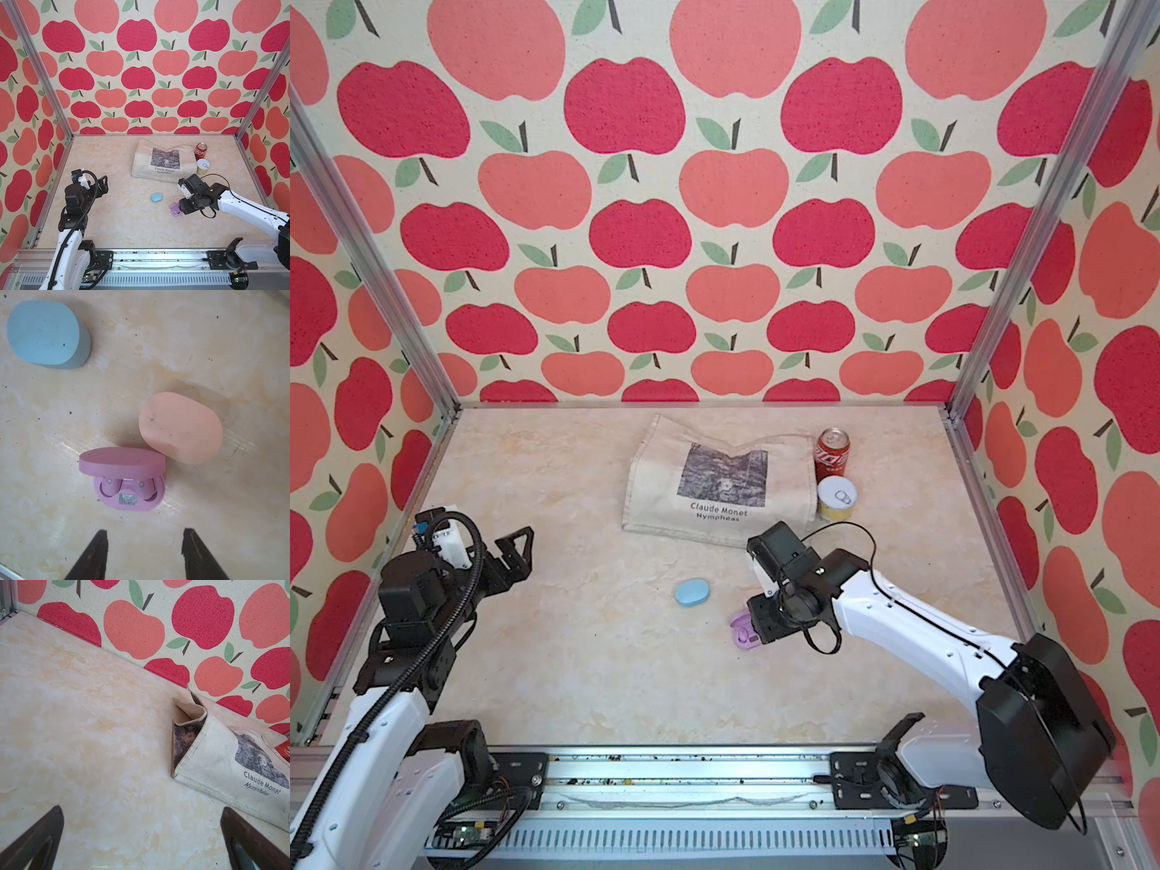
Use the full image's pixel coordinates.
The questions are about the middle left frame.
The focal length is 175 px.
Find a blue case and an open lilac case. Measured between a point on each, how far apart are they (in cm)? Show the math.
Blue case: at (48, 334), depth ~ 12.7 cm
Open lilac case: at (136, 507), depth ~ 14.3 cm
Difference across the image ~ 13.9 cm
Depth difference = 14.3 - 12.7 = 1.6 cm
Distance = sqrt(difference across the image**2 + depth difference**2) = sqrt(13.9**2 + 1.6**2) = 14.0 cm
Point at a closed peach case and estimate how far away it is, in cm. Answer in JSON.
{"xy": [180, 428], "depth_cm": 12.0}
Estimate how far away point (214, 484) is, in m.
0.148
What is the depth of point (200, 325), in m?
0.132
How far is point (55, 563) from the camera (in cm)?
18.6
